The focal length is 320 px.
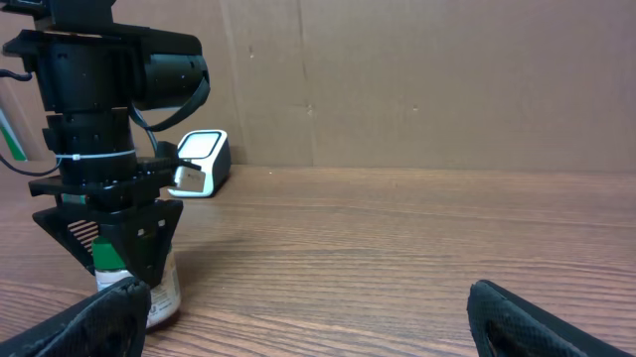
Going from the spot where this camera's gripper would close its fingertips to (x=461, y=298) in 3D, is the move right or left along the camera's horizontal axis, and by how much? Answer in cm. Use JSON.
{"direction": "right", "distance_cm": 14.8}

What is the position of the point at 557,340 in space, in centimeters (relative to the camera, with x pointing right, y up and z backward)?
(4.7, -3.2, -6.2)

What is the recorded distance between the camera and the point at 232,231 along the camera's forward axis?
0.465 metres

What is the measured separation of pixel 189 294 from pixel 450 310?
275mm

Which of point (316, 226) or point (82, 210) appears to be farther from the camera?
point (316, 226)

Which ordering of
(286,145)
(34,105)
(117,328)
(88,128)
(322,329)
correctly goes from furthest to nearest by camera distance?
(34,105) > (286,145) > (322,329) > (88,128) > (117,328)

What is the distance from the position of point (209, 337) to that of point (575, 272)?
38.6cm

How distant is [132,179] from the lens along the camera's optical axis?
257 mm

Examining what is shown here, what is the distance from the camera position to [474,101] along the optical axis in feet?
1.763

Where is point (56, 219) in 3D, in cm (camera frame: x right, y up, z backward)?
(-22.1, -3.7, -27.3)

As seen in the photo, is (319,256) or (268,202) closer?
(319,256)

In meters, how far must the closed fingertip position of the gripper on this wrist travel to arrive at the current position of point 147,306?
0.050

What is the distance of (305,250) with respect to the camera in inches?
16.26

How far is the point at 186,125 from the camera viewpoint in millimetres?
697

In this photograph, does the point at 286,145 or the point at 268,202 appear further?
the point at 286,145

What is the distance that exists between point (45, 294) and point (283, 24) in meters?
0.515

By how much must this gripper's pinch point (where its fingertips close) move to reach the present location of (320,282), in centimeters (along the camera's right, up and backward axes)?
(0.6, -8.3, -26.4)

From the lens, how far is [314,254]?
1.323ft

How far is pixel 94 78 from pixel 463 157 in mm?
553

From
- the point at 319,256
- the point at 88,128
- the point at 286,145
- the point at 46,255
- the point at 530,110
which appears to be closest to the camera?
the point at 88,128

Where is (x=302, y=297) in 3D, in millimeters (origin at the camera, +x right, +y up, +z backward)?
(-13, -127, -341)

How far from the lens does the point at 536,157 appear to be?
0.551m

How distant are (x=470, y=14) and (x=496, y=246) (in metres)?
0.346

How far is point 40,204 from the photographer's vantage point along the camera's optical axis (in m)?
0.593

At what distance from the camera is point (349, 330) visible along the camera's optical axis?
298mm

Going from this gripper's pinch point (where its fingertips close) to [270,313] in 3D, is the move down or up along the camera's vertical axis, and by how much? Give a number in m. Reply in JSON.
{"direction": "down", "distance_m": 0.103}

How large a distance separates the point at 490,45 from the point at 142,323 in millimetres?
573
